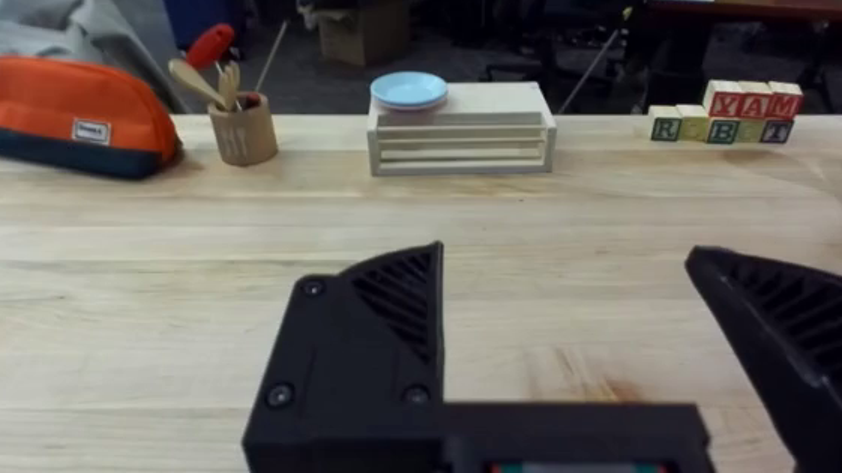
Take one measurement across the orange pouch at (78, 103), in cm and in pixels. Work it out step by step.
True size ≈ 10.6 cm
Edge pixels: (68, 166), (85, 63)
Size in pixels = √((85 − 68)² + (166 − 63)²) = 104 px
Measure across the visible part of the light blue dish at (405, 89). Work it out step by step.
True size ≈ 7.8 cm
Edge pixels: (371, 89), (446, 89)
Size in pixels = 446 − 371 = 75 px
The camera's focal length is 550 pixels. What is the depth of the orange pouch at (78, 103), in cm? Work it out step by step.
Depth = focal length × true size / size in pixels = 550 × 10.6 / 104 = 56.1 cm
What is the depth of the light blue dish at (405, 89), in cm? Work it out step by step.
Depth = focal length × true size / size in pixels = 550 × 7.8 / 75 = 57.2 cm
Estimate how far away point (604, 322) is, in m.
0.393
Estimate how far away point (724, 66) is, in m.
3.273
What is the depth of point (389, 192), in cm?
52.9
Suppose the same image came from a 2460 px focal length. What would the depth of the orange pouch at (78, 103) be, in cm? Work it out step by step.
Depth = focal length × true size / size in pixels = 2460 × 10.6 / 104 = 250.7 cm
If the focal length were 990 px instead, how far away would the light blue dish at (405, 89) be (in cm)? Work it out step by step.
Depth = focal length × true size / size in pixels = 990 × 7.8 / 75 = 103.0 cm
